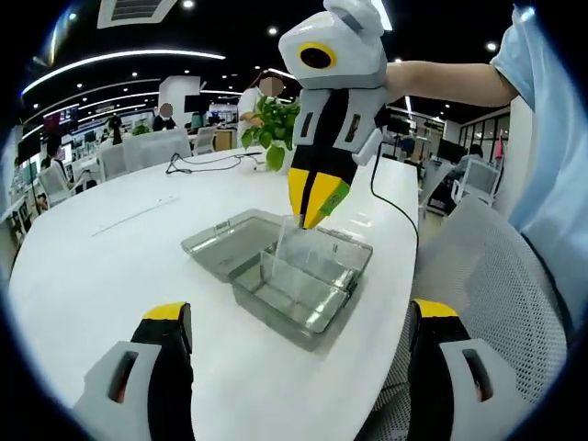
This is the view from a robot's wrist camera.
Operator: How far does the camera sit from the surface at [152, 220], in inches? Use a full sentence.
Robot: The depth of the surface at [152, 220] is 13.5 inches.
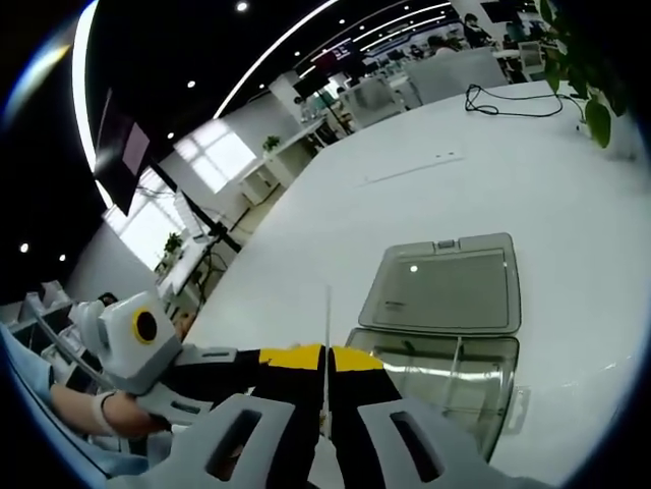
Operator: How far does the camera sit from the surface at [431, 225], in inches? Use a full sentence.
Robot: The depth of the surface at [431, 225] is 11.5 inches.
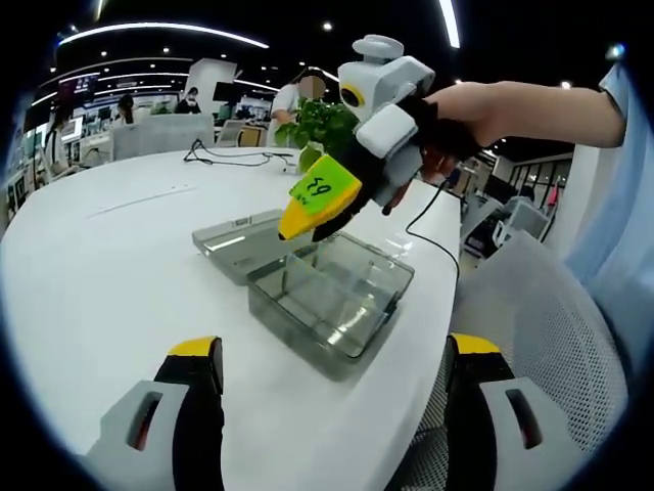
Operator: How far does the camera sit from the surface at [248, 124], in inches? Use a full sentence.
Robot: The depth of the surface at [248, 124] is 149.2 inches.
